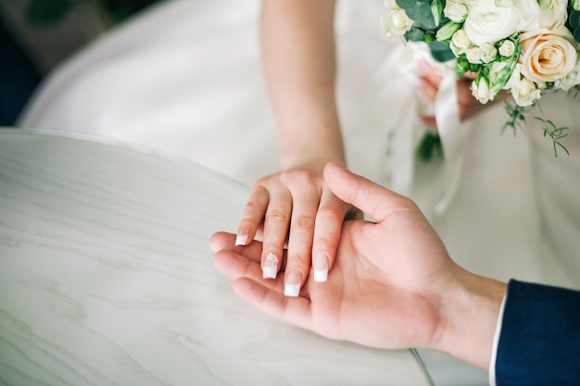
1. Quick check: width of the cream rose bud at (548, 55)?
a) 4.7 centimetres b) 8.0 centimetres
a) 4.7 centimetres
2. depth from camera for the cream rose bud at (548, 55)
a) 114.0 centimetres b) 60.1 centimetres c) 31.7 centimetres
b) 60.1 centimetres
